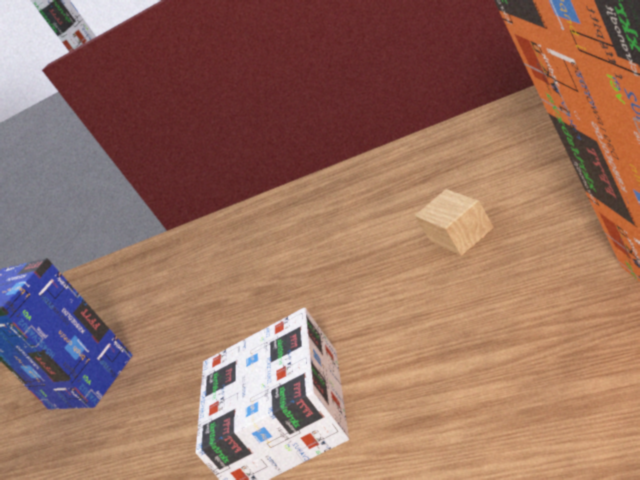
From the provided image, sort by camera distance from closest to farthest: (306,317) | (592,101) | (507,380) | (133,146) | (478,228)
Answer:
(592,101)
(507,380)
(306,317)
(478,228)
(133,146)

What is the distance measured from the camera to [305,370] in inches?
22.35

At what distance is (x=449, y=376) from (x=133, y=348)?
0.39 metres

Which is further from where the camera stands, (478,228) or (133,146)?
(133,146)

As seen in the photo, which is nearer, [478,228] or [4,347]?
[478,228]

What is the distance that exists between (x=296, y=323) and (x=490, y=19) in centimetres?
57.6

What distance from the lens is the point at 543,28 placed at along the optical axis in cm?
42.1

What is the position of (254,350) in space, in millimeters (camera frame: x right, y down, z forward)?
(-48, 80, 622)

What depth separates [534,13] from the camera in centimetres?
42.0

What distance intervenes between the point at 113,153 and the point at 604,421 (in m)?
0.97

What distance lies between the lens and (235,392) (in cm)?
59.2

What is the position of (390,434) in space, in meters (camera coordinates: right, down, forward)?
(0.045, 0.125, 0.550)

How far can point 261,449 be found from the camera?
56.5cm

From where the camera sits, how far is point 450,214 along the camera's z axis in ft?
2.17

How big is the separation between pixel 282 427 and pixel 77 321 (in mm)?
308

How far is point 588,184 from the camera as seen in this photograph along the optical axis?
51.2 centimetres

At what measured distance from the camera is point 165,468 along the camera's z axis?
653 mm

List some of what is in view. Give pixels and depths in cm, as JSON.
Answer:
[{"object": "block", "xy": [454, 221], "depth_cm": 65.3}]
